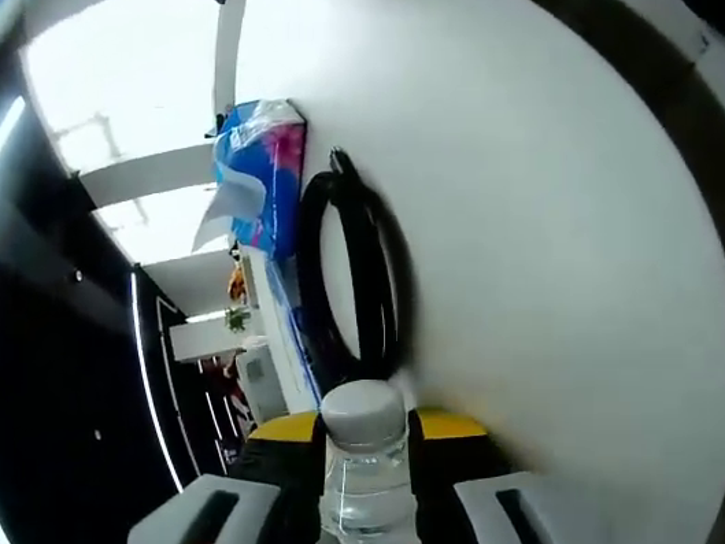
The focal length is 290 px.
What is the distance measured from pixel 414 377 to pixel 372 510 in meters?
0.062

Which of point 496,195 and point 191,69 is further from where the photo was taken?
point 191,69

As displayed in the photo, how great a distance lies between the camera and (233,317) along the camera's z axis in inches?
145.67

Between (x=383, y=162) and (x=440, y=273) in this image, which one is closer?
(x=440, y=273)

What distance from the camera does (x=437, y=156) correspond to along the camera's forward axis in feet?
0.285

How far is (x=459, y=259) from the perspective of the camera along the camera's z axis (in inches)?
3.42

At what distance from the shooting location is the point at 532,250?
0.062 meters

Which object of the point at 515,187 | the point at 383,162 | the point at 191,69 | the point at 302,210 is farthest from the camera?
the point at 191,69

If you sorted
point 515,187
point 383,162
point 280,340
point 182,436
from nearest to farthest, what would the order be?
point 515,187 < point 383,162 < point 280,340 < point 182,436

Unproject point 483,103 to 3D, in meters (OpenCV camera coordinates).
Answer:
(0.032, -0.046, 0.065)

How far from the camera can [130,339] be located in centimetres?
340.8

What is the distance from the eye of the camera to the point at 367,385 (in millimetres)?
107

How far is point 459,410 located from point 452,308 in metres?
0.040

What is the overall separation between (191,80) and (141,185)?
150.1 cm

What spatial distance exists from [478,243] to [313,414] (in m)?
0.087

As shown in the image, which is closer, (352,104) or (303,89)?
(352,104)

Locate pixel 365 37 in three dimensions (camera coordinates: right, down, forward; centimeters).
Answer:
(0.0, -11.4, 10.8)

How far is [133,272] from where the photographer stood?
399.2cm

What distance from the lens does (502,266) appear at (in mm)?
72

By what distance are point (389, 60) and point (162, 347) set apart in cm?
599.9

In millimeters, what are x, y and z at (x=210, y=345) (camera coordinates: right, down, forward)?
(-3069, 1466, 5132)

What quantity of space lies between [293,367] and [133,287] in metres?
5.131

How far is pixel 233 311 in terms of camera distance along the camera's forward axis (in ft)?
12.243
